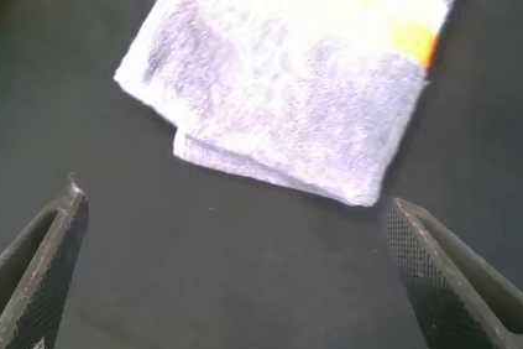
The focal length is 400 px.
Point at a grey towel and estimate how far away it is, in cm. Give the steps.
Position in the image: (281, 79)
Edge pixels: (137, 34), (414, 107)
Size in the image = √((414 − 137)² + (107 − 34)²) = 286 px
Real size ≈ 16.7 cm
Distance from the camera = focal length × real size ÷ size in the image = 400 × 16.7 ÷ 286 = 23.4 cm
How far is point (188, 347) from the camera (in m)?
0.300
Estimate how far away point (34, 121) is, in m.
0.306
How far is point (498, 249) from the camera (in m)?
0.271
